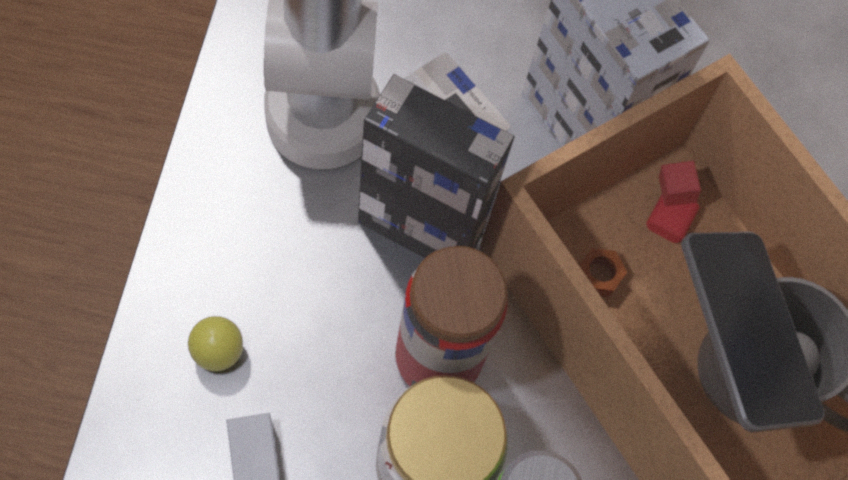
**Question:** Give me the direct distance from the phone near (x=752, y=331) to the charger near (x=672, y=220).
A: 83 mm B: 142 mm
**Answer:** B

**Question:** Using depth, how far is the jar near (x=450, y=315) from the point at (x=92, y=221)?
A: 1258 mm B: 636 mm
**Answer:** A

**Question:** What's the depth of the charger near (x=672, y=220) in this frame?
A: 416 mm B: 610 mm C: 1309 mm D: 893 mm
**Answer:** D

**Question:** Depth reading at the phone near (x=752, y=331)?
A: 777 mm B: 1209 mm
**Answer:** A

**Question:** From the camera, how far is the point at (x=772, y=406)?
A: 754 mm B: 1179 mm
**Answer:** A

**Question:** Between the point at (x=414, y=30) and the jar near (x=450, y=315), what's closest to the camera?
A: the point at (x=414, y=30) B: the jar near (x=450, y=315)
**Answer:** B

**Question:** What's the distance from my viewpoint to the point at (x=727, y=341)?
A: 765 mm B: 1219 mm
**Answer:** A

